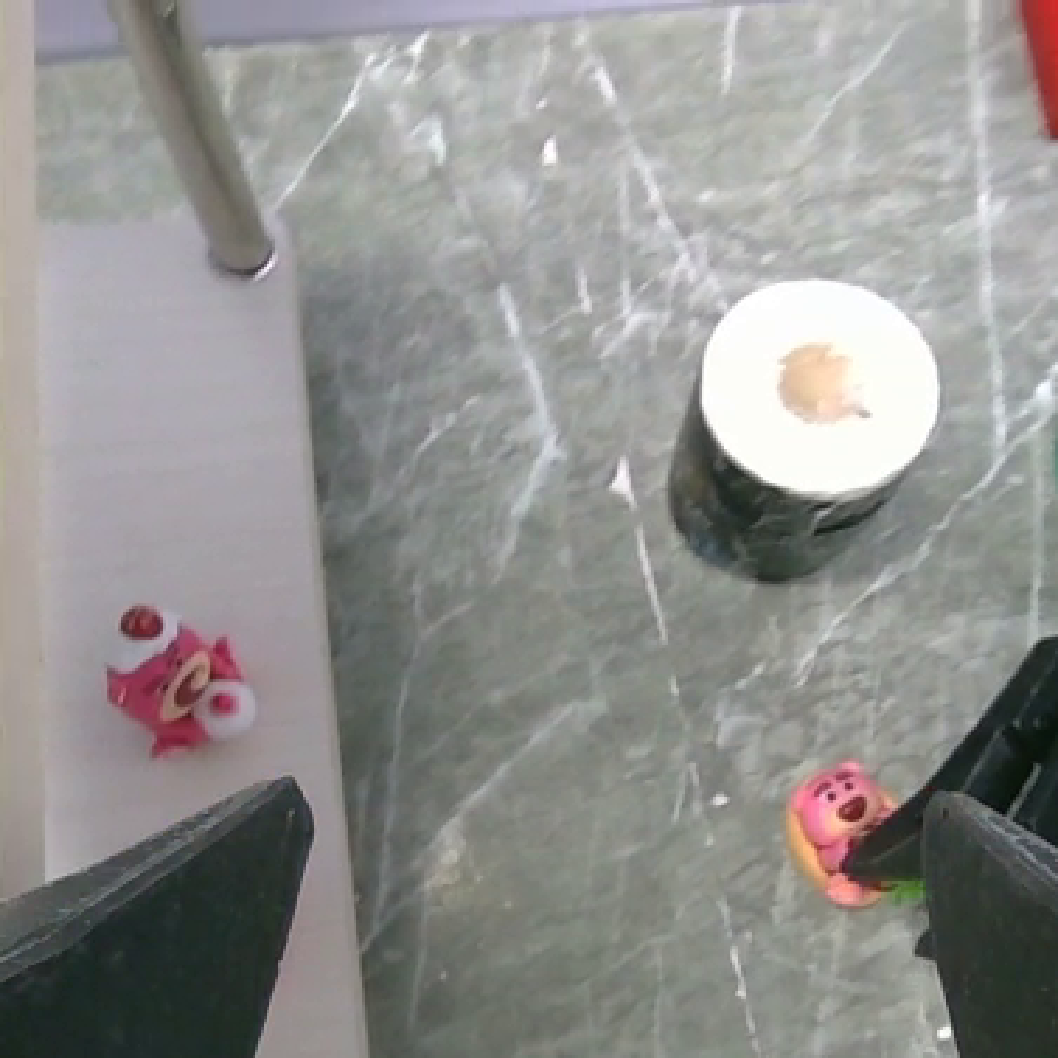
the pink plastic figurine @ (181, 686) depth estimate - 38.8cm
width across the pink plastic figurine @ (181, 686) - 4.8cm
